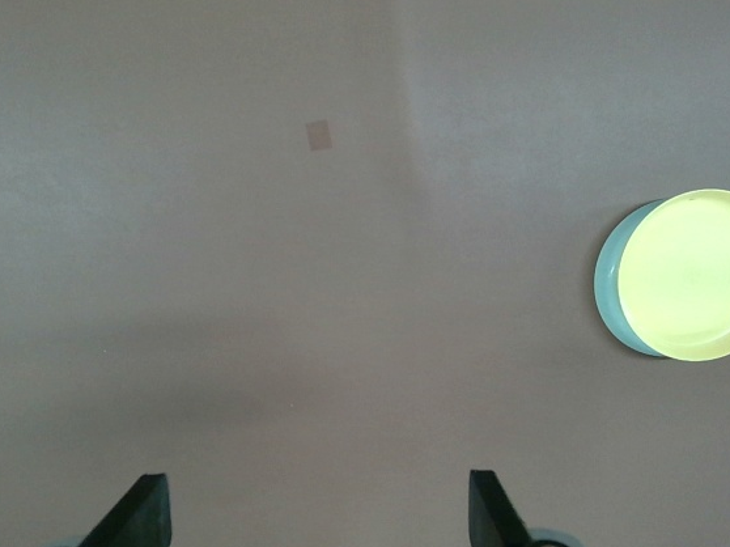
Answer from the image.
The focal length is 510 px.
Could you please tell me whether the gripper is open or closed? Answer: The gripper is open.
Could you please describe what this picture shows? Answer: The picture shows a mostly bare grey surface with a yellow-green round dish overlapping a light blue one at the right edge, and two dark gripper fingers at the bottom.
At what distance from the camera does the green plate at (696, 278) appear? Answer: 22.3 inches.
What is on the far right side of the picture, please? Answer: It is a yellow-green round dish, like a plate, resting over a light blue one.
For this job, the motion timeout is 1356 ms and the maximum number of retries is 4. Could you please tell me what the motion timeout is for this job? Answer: The motion timeout is 1356 ms.
